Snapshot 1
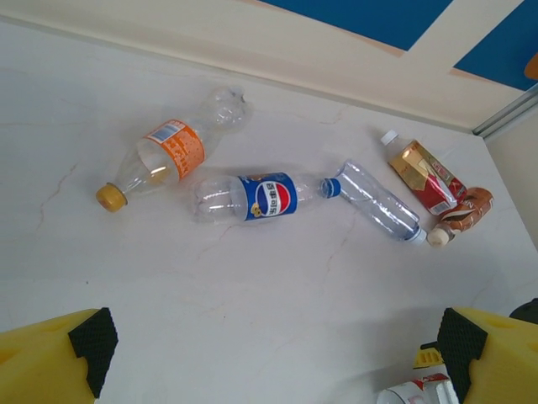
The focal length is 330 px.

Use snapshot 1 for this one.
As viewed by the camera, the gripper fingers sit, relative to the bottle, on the right.
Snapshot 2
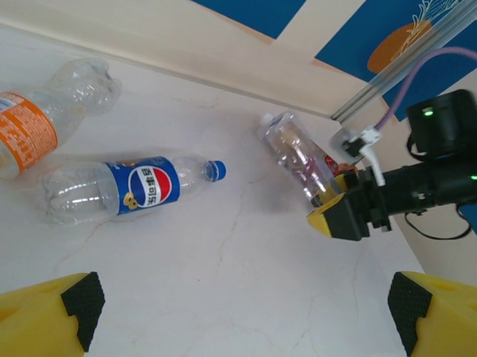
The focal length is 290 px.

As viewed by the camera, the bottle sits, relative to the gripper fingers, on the left.
